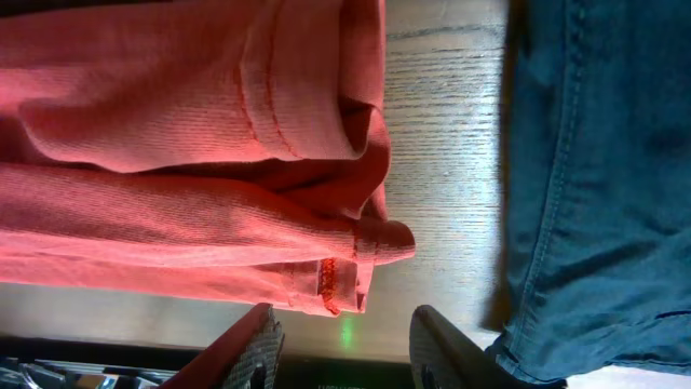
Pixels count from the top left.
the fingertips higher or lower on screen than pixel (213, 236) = lower
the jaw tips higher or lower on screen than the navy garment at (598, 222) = lower
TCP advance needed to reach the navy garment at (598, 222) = 11 mm
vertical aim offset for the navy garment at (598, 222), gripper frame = up: 25 mm
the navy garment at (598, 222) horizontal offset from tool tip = right: 69 mm
